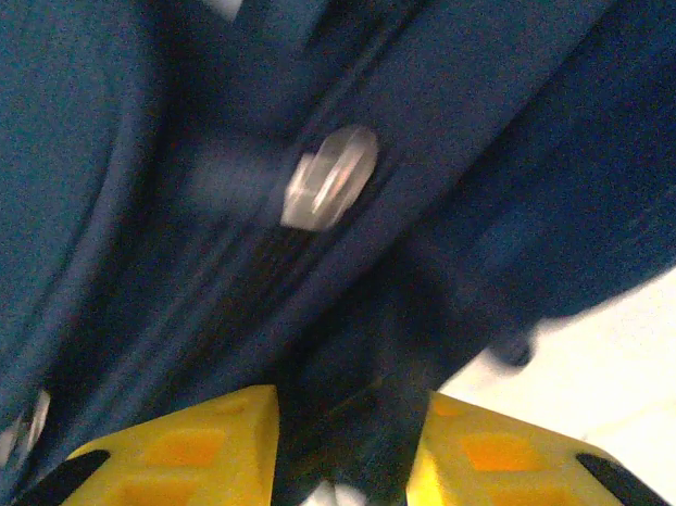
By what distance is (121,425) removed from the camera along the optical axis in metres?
0.10

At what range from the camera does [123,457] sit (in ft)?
0.20

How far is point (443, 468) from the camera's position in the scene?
0.202 ft

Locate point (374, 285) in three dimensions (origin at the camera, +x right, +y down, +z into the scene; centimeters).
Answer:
(0.8, 0.7, 9.1)

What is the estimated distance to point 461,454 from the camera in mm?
65

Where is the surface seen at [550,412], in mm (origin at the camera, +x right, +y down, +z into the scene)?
(61, 45, 121)

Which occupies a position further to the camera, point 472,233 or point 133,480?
point 472,233

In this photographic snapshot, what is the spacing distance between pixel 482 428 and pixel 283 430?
0.04m

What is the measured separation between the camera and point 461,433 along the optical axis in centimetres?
7.0

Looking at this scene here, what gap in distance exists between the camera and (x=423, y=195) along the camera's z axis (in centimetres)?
8.8

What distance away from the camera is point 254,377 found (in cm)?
9.5

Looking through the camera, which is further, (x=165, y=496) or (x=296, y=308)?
(x=296, y=308)

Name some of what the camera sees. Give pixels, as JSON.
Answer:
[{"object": "silver rivet", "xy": [330, 191]}]

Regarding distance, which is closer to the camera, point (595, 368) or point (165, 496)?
point (165, 496)

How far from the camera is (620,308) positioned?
112 mm

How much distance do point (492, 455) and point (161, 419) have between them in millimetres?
57

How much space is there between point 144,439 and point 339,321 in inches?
1.70
